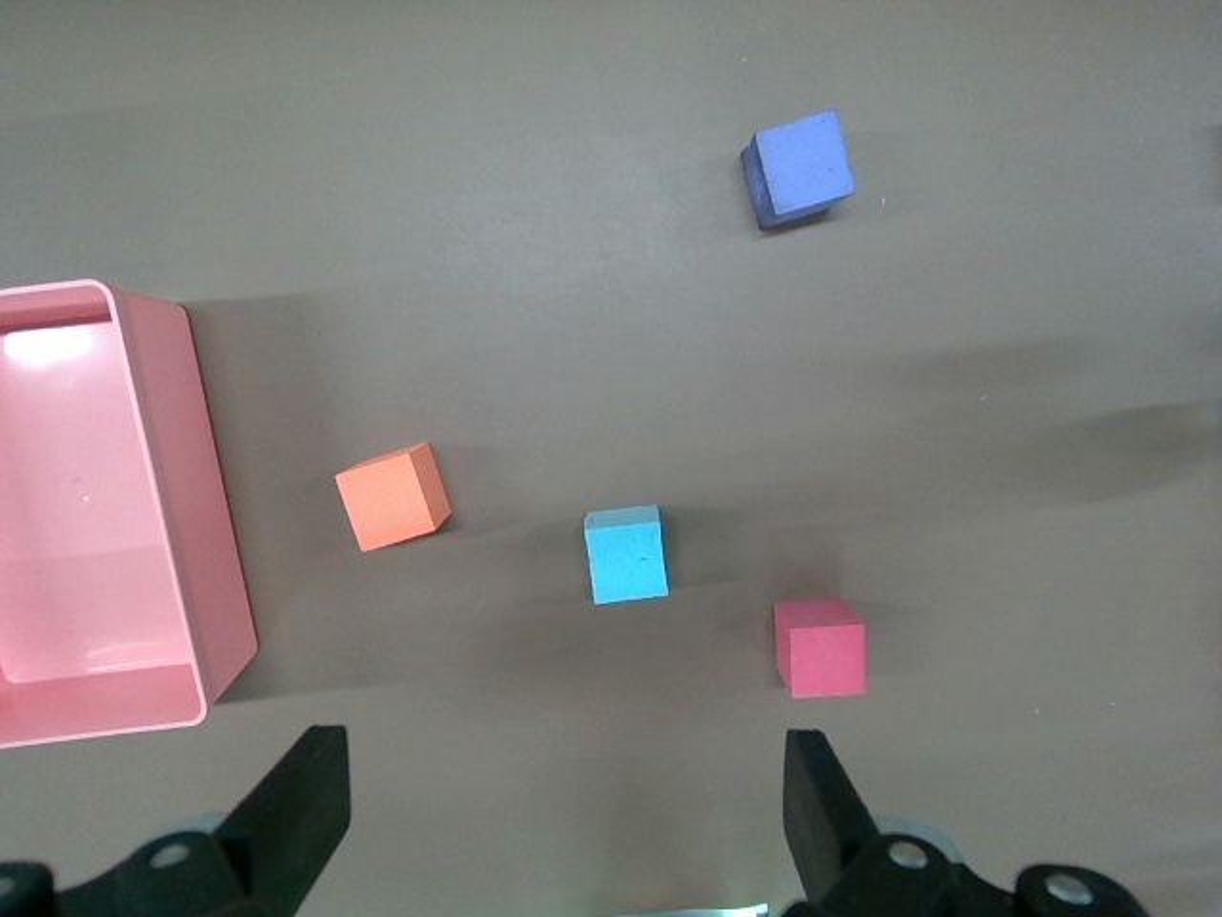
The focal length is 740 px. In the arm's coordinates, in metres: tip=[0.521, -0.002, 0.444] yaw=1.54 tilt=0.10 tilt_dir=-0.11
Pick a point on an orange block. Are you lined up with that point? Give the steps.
Orange block: at (396, 501)
Spot straight below the gripper: (608, 437)
Offset right in the picture ≈ -0.159 m
Offset up in the picture ≈ -0.035 m
Picture right, in the arm's axes = (cos(yaw), sin(yaw)) = (cos(1.54), sin(1.54)) = (0.031, 1.000)
Picture up, in the arm's axes = (-sin(yaw), cos(yaw)) = (-1.000, 0.031)
Move = offset right × picture right + offset up × picture up = -0.159 × (0.031, 1.000) + (-0.035) × (-1.000, 0.031) = (0.030, -0.160) m
Goal = tip + move = (0.521, -0.002) + (0.030, -0.160) = (0.551, -0.162) m
Distance to move = √(0.030² + (-0.160)²) = 0.163 m
Lined up (within 0.02 m)? 0.163 ≥ 0.02, so no
